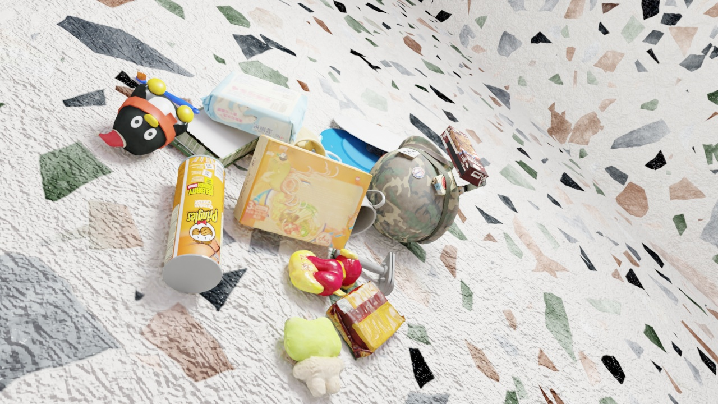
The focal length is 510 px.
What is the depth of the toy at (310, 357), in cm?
71.4
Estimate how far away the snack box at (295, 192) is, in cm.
87.6
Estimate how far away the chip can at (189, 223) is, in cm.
74.8
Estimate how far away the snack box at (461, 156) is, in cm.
104.0
